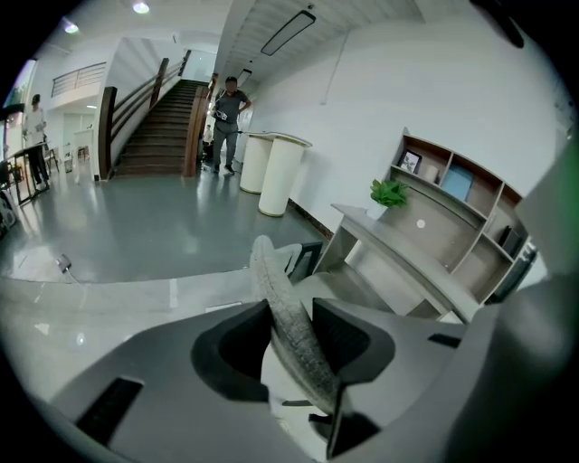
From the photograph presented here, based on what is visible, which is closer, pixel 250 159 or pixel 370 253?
pixel 370 253

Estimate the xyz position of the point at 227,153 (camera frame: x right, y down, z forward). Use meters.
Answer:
(-1.193, -1.517, 2.289)

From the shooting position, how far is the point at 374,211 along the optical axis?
27.67 inches

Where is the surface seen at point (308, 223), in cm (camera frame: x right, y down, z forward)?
(21.2, -8.6, 147.0)

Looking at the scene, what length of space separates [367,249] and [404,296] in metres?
0.429

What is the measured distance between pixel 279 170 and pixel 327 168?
483 mm

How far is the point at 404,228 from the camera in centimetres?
72.6

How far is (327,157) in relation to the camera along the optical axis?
1230 mm

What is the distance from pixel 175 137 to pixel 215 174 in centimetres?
111.2

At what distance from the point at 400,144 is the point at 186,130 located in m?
3.331

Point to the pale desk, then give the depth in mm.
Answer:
[407,243], 557 mm

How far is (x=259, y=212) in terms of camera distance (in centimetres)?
137.5

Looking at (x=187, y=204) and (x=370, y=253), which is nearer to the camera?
(x=370, y=253)

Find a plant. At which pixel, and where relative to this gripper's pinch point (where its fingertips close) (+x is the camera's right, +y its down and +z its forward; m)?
(387, 192), offset (0.529, -0.270, 0.528)

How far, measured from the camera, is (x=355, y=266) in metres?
1.045

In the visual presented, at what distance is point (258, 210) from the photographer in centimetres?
140.6

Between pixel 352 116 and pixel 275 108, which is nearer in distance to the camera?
pixel 352 116

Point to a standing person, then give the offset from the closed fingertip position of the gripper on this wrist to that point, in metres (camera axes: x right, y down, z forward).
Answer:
[227, 122], offset (-1.087, -1.962, 1.772)

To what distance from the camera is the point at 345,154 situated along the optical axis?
106.6cm

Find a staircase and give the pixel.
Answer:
[150,126]

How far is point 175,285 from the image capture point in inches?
21.05
